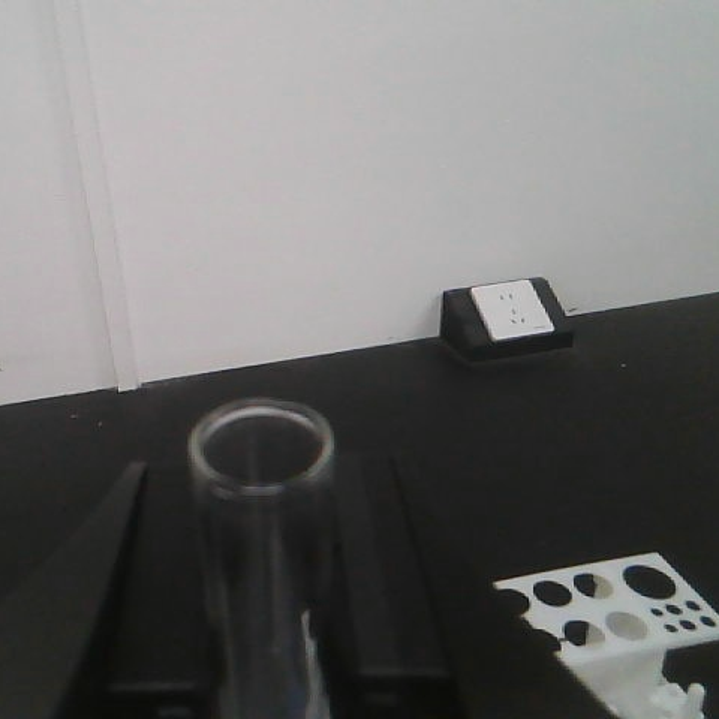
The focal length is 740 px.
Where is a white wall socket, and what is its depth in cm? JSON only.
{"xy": [513, 313], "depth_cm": 96.4}
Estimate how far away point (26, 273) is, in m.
0.853
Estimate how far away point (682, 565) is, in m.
0.609
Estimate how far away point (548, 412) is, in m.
0.829
